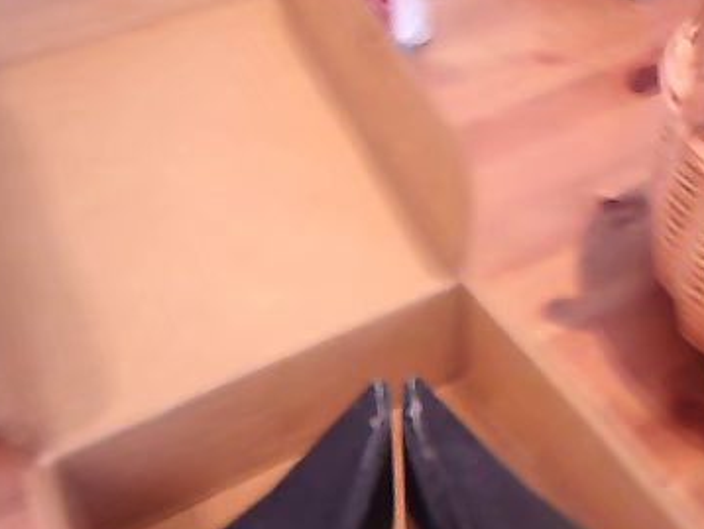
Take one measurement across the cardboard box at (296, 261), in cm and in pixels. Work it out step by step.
True size ≈ 20.1 cm
Edge pixels: (23, 437), (459, 158)
Apparent size = √((459 - 23)² + (437 - 158)²) = 518 px
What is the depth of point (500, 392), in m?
0.388
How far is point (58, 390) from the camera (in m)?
0.351
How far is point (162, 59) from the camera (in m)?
0.436
